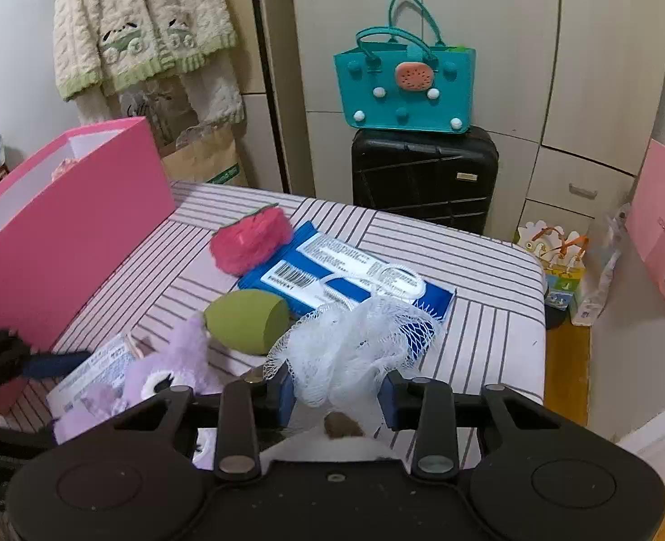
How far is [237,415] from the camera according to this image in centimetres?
7.6

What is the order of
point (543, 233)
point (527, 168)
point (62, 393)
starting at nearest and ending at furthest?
point (62, 393) → point (527, 168) → point (543, 233)

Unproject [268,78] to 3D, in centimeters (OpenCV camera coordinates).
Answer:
(-15.3, -46.5, 71.0)

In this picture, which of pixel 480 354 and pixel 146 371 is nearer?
pixel 146 371

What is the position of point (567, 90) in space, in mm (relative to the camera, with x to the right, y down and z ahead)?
(606, -482, 628)

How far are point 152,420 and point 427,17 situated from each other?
3.062 feet

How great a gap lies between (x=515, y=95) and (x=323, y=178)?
0.67m

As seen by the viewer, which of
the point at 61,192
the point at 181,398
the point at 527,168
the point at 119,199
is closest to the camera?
the point at 181,398

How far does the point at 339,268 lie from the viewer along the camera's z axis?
23.2cm

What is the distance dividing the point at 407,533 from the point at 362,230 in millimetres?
261

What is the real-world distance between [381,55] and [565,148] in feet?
1.86

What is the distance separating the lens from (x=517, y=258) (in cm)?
25.6

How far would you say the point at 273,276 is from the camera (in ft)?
0.72

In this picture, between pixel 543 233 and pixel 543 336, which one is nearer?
pixel 543 336

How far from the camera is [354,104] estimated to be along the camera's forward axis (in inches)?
28.69

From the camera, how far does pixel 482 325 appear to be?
21.1cm

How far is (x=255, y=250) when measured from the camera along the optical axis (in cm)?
22.8

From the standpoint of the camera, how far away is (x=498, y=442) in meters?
0.06

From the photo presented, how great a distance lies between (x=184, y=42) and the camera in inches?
30.84

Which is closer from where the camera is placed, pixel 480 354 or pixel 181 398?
pixel 181 398

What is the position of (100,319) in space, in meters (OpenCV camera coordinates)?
(-0.196, 0.038, 0.233)

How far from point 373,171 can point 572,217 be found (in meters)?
0.66

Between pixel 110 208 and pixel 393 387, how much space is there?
0.925 ft
